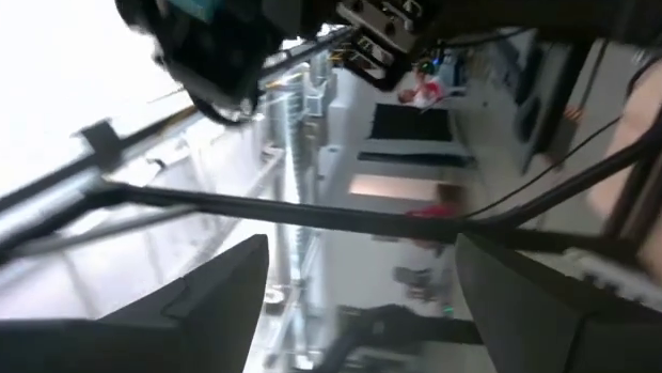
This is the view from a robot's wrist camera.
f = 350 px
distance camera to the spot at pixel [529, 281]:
0.07 m
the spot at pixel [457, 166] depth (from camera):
5.49 m
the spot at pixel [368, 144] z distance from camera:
6.00 m
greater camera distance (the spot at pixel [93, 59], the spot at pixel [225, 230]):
the spot at pixel [225, 230]
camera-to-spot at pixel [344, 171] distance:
6.04 m
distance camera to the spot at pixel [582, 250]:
0.58 m
